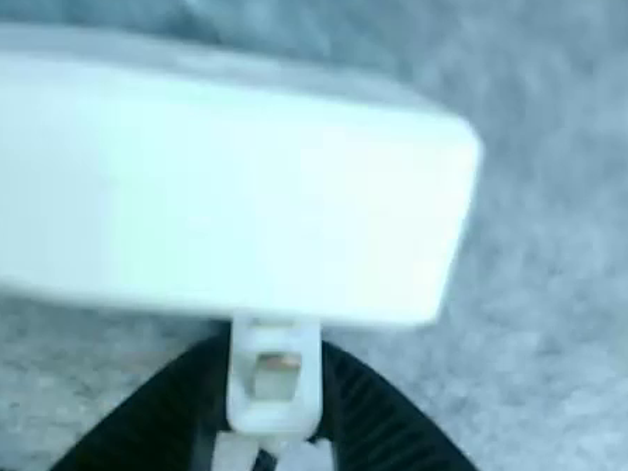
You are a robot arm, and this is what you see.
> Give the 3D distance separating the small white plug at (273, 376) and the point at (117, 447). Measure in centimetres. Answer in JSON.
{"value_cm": 2.7}
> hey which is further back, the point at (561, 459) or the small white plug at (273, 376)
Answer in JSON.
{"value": "point at (561, 459)"}
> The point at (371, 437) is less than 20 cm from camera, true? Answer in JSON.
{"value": true}
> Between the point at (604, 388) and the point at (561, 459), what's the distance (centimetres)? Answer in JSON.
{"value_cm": 3.9}
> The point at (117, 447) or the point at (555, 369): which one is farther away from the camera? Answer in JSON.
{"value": "point at (555, 369)"}
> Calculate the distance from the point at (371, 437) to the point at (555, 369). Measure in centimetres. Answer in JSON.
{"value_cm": 7.2}
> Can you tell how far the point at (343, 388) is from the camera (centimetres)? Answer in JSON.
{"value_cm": 11.0}
